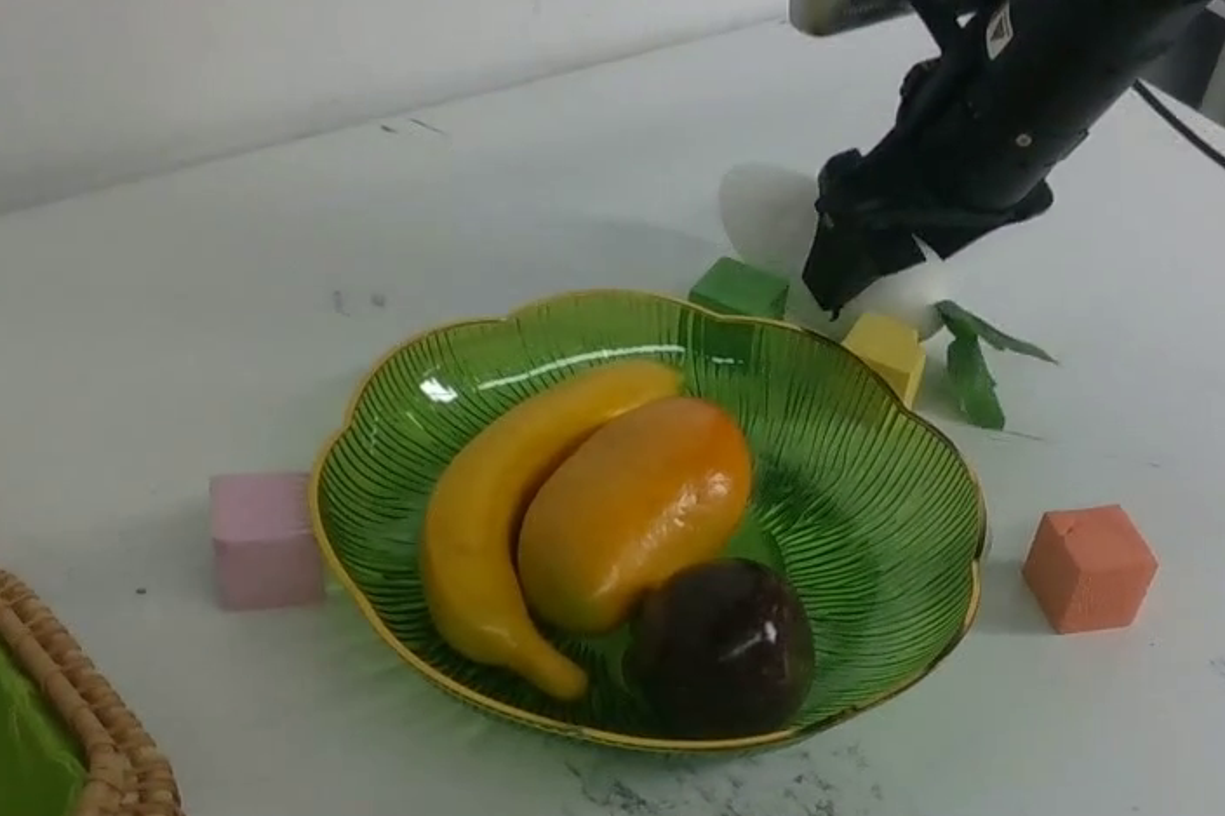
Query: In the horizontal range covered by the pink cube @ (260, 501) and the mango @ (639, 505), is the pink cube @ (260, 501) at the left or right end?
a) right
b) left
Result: b
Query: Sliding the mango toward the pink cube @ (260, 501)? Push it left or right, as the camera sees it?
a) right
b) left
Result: b
